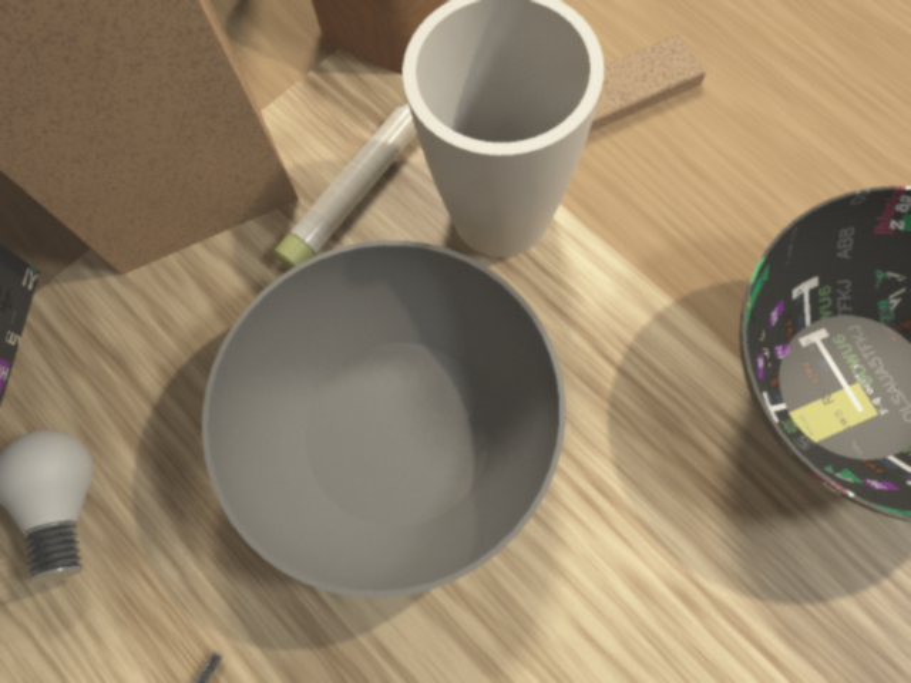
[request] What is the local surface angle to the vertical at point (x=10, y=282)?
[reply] 0 degrees
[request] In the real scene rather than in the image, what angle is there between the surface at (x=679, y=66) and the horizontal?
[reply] 0 degrees
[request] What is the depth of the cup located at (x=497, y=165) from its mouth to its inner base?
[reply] 3 inches
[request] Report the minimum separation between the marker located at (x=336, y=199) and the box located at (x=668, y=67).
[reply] 2 inches
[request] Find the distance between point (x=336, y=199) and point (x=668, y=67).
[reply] 6 inches
